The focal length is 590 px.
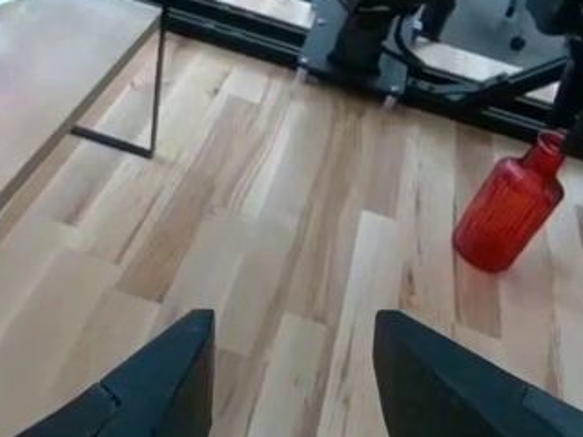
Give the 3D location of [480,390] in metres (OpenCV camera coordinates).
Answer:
(0.023, 0.022, 0.075)

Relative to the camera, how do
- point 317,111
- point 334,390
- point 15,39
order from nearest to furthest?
point 15,39 < point 334,390 < point 317,111

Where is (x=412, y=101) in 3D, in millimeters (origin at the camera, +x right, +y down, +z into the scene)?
(140, -137, 706)

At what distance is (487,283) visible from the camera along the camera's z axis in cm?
53.4

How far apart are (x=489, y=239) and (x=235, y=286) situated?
226 millimetres

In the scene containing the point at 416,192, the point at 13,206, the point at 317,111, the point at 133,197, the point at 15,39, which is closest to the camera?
the point at 15,39

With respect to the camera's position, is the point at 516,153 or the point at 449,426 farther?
the point at 516,153

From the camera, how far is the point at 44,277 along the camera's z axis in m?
0.425

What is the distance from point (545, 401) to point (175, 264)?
411 mm

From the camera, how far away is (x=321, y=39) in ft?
2.355

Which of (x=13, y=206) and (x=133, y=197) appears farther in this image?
(x=133, y=197)

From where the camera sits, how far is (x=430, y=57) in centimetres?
80.3

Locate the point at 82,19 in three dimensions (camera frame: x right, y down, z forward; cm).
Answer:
(-14.9, -14.2, 41.4)

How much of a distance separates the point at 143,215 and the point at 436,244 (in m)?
0.266

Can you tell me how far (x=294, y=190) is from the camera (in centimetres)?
55.9

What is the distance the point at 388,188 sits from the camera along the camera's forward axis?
594mm

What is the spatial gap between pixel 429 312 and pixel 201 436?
423 millimetres

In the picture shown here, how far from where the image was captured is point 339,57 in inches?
27.25

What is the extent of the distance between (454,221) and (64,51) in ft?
1.258

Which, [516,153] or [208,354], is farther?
[516,153]

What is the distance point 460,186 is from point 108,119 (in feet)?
1.188

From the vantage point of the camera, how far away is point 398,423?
0.308ft

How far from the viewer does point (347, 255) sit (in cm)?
51.6
